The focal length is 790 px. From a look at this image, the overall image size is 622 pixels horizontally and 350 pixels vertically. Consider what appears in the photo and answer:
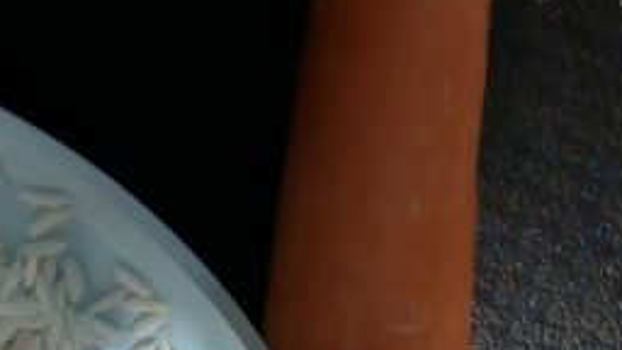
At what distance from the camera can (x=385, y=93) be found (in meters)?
0.104

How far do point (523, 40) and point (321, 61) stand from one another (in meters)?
0.029

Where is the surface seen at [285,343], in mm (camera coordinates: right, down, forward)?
(-4, 23, 106)

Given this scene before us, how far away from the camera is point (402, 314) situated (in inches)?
4.10

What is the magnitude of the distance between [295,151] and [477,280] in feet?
0.117

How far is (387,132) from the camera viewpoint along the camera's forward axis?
4.11 inches

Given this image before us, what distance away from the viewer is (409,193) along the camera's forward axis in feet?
0.343

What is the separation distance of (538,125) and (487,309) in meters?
0.029

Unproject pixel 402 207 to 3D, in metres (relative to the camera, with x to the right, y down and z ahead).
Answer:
(0.012, 0.004, 0.104)

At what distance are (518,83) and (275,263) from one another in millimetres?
43

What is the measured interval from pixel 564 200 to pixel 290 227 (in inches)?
1.66

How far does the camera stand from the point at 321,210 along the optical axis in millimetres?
106

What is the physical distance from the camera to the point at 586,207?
121 mm

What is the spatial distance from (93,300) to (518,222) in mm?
63

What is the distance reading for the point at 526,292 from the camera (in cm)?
12.3

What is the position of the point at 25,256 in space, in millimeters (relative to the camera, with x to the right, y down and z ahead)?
(-38, 11, 102)

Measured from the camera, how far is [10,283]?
0.103 metres

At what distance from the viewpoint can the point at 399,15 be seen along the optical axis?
10.4 cm
